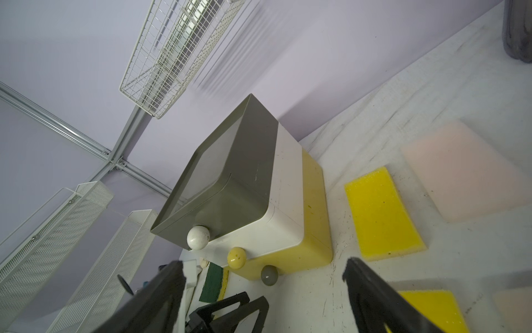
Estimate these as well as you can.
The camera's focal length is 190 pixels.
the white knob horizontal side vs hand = left
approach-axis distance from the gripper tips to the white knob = 0.10 meters
